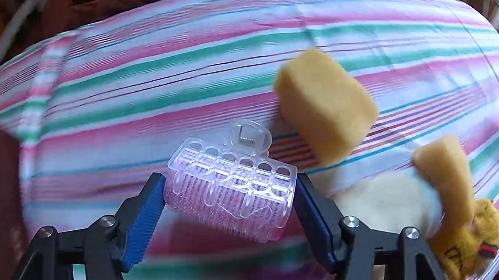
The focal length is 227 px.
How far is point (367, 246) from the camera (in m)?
0.056
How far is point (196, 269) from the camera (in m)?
0.125
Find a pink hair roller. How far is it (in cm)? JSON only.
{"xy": [233, 189], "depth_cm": 10.6}
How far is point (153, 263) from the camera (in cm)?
12.8
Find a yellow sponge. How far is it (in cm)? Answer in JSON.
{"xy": [326, 109], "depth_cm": 11.4}
